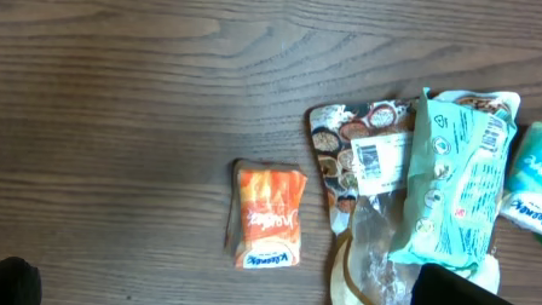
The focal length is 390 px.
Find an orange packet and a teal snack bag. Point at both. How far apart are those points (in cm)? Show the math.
Orange packet: pixel (263, 226), depth ≈ 27.5 cm
Teal snack bag: pixel (465, 120), depth ≈ 26.4 cm
Gap across the image ≈ 15.4 cm
Depth gap = 27.5 - 26.4 = 1.1 cm
Total distance = √(gap across the image² + depth gap²) = √(15.4² + 1.1²) = 15.4 cm
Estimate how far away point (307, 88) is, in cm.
29.6
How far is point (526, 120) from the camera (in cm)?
31.0
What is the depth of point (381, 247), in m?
0.28
